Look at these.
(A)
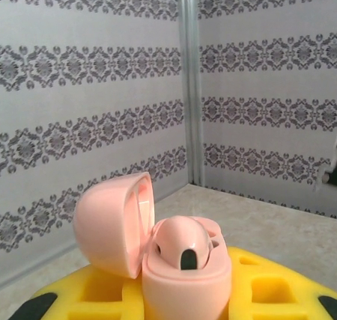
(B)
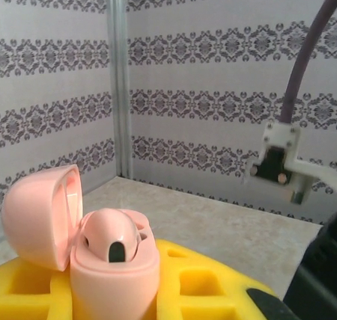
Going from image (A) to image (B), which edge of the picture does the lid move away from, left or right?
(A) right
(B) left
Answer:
A
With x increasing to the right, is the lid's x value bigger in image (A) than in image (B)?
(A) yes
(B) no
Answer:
A
